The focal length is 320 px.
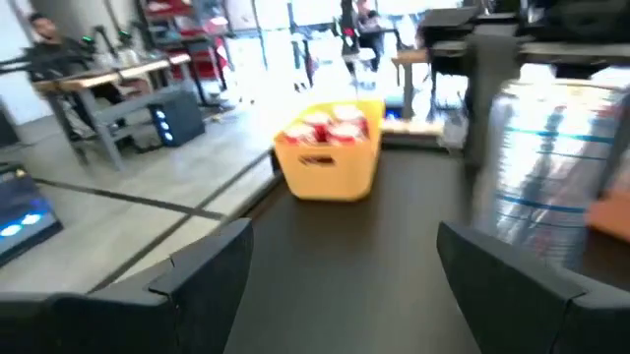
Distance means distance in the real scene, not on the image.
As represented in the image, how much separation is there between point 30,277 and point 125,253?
514mm

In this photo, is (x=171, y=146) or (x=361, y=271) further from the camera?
(x=171, y=146)

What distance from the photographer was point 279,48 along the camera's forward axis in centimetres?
428.6

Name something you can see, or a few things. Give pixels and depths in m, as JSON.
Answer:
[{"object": "held soda can", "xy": [551, 168], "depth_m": 0.161}]

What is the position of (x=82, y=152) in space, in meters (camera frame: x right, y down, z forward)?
(-2.435, -0.281, 3.257)

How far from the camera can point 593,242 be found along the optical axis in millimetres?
417

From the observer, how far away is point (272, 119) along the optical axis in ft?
12.234

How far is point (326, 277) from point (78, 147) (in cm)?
368.0

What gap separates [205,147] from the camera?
324.4 centimetres

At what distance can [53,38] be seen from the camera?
2940 mm

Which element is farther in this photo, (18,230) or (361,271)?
(18,230)

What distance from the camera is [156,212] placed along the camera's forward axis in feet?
7.431

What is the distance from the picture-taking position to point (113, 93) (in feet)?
10.206

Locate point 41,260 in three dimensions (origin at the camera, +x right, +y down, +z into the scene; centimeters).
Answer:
(-169.9, 49.2, 193.9)

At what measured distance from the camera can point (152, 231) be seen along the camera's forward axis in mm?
2058

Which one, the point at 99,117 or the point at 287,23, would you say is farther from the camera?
the point at 287,23

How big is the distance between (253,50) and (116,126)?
208.2 centimetres

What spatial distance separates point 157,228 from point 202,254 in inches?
89.69
